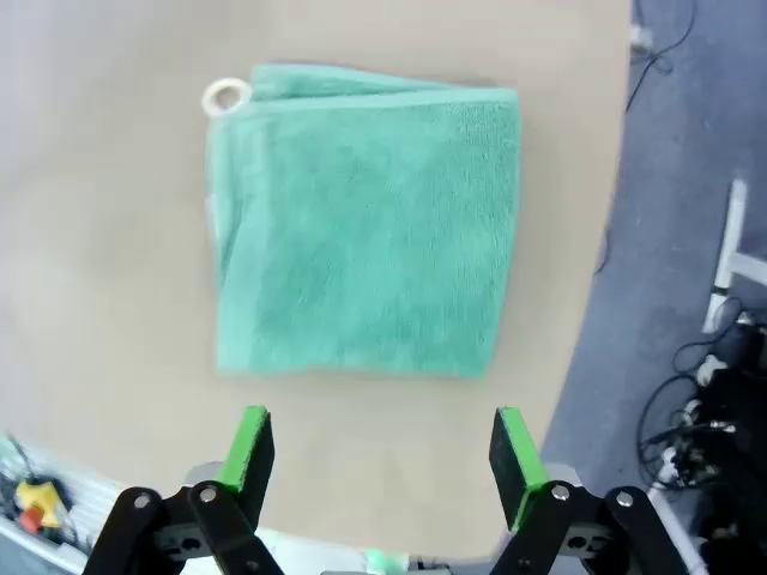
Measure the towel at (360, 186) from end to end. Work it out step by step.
Physical size ~ 18.4 cm
Endpoints: (357, 370), (362, 71)
Size in the image = sqrt((362 - 357)**2 + (370 - 71)**2) = 299 px
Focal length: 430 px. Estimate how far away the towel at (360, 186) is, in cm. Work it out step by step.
Depth = focal length * physical size / size in the image = 430 * 18.4 / 299 = 26.5 cm
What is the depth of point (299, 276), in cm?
25.4
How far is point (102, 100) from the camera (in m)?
0.251
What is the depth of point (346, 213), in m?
0.249
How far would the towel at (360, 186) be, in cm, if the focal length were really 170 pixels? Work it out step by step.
Depth = focal length * physical size / size in the image = 170 * 18.4 / 299 = 10.5 cm
